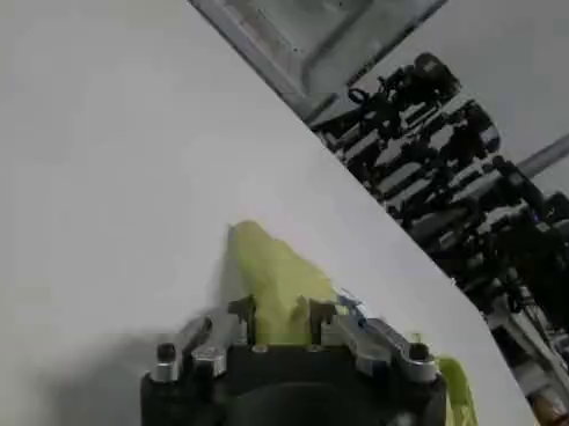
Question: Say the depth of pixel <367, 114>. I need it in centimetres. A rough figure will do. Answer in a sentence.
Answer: I'd estimate 125 cm.

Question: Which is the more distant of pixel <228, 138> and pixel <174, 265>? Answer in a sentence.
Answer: Pixel <228, 138> is deeper.

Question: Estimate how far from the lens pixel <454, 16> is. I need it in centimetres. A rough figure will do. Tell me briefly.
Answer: Roughly 147 cm.

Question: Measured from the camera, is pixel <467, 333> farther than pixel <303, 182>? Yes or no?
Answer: Yes.

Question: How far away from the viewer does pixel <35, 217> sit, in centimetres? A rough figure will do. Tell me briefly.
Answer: Roughly 15 cm.

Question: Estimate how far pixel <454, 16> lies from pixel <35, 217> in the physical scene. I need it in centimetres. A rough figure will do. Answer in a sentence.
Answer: I get 167 cm.

